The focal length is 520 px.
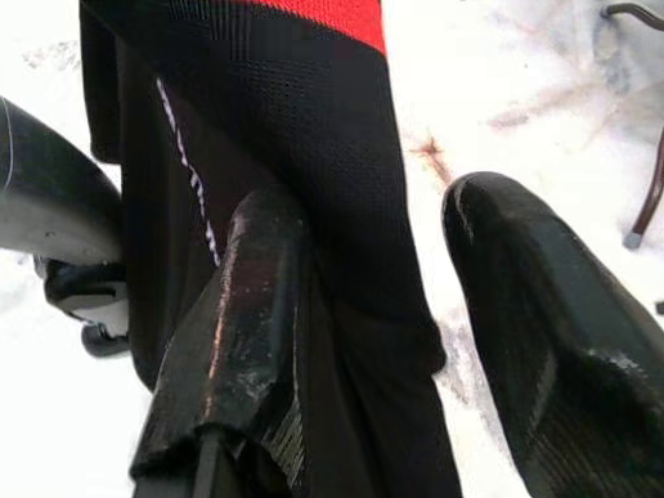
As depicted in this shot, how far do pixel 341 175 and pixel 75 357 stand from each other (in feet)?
2.492

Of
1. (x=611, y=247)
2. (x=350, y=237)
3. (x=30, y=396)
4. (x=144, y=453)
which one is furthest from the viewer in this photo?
(x=611, y=247)

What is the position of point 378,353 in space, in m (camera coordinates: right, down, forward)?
(0.010, 0.022, 0.112)

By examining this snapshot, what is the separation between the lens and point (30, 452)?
2.225 feet

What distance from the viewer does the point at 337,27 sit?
0.083m

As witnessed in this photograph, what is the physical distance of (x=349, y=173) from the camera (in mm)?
86

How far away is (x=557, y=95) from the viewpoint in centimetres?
107.9

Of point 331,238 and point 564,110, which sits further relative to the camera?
point 564,110

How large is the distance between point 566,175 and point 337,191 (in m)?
0.994

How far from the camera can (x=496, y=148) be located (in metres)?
0.995

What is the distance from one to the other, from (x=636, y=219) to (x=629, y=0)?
0.551 meters

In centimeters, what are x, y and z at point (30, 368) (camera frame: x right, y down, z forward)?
(-41.9, 16.6, 72.5)

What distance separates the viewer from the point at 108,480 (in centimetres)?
66.6

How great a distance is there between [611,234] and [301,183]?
37.97 inches

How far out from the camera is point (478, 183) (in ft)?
0.283

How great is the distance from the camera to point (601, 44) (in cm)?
117.1

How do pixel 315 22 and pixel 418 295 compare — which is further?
pixel 418 295

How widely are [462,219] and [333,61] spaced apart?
3.3cm

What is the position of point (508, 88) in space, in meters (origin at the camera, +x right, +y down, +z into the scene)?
(0.370, -0.336, 1.082)

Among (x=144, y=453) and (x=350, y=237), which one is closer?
(x=144, y=453)

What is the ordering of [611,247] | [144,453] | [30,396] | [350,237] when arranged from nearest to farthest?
[144,453] → [350,237] → [30,396] → [611,247]

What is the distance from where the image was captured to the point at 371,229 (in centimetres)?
9.2

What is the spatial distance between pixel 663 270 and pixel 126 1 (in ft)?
3.306
